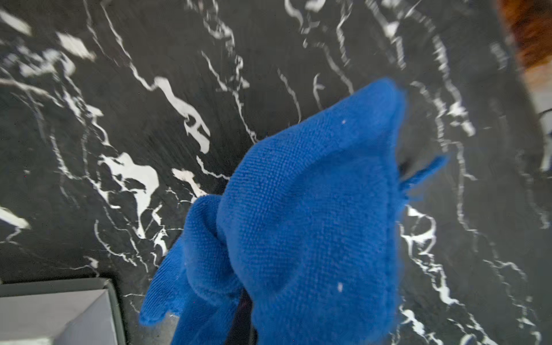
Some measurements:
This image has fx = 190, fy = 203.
(1) What depth does the camera see the spot at (218, 113) at? (Unit: centimeters)
Solution: 13 cm
(2) What's the distance from my viewpoint to the spot at (236, 175)? (Unit: centimeters)
Solution: 8 cm
(3) Checking: how far is the spot at (455, 70) from the spot at (218, 113)? (Unit: centimeters)
Solution: 17 cm
(4) Where along the depth axis is the spot at (455, 70), counting from the camera? (Unit: centimeters)
Solution: 14 cm
